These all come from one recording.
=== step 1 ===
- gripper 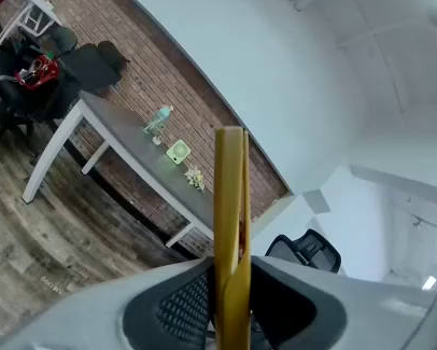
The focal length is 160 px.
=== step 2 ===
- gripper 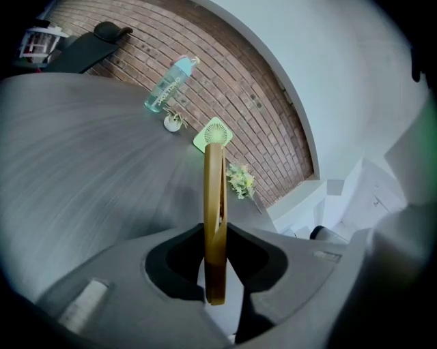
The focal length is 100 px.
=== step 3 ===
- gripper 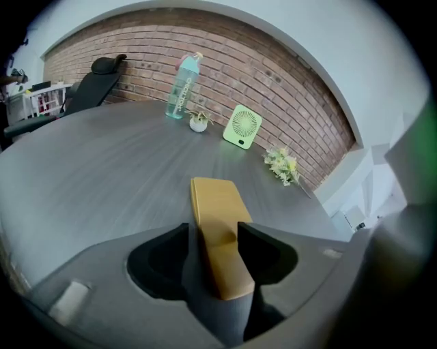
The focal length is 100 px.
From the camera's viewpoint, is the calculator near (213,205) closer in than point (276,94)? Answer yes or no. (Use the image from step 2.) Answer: Yes.
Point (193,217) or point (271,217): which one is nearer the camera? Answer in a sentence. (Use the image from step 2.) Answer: When point (193,217) and point (271,217) are compared by distance to the camera, the closer is point (193,217).
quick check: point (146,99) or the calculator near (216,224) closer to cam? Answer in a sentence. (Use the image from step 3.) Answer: Of point (146,99) and the calculator near (216,224), the one in front from the camera's view is the calculator near (216,224).
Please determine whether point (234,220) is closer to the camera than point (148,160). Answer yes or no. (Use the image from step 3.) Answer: Yes.
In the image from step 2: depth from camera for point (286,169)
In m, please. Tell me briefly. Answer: Measured from the camera, point (286,169) is 0.93 m away.
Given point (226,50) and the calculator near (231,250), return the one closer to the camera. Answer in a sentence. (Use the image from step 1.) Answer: Of point (226,50) and the calculator near (231,250), the shallower in depth is the calculator near (231,250).
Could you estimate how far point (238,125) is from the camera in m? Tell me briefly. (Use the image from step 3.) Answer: Looking through the camera, point (238,125) is about 0.41 m away.
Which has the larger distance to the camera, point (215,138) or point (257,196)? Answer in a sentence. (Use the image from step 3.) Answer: Of point (215,138) and point (257,196), the one sitting further away is point (215,138).
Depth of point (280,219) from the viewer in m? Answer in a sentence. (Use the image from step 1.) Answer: Relative to the camera, point (280,219) sits at a depth of 1.65 m.
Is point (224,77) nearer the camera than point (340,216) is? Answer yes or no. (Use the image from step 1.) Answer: Yes.
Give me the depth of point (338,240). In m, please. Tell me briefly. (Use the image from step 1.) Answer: The camera is separated from point (338,240) by 2.01 m.
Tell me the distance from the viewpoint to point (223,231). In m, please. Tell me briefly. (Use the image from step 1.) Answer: The distance from the camera to point (223,231) is 0.09 m.
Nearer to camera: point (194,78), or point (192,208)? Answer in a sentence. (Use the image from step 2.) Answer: Between point (194,78) and point (192,208), the one more in the foreground is point (192,208).
